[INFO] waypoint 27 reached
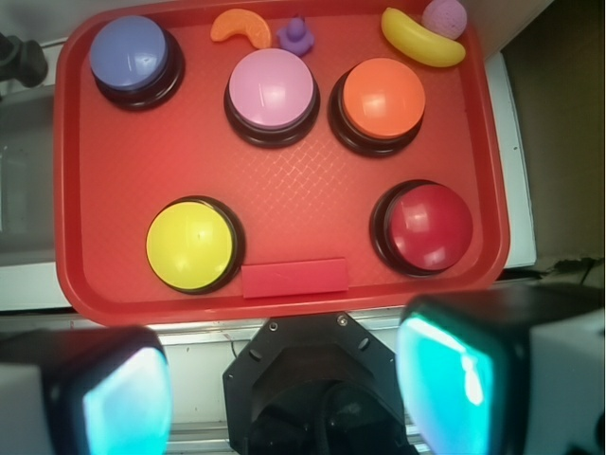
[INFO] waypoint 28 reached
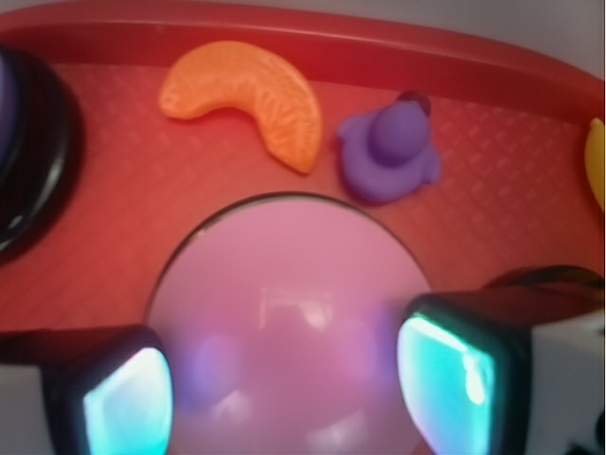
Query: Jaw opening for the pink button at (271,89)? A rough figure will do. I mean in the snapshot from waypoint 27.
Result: 73 millimeters
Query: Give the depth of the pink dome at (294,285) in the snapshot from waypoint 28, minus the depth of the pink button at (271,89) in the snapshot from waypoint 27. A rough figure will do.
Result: -181 millimeters
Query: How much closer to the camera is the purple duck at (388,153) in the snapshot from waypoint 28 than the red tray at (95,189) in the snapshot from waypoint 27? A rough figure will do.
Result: 188 millimeters
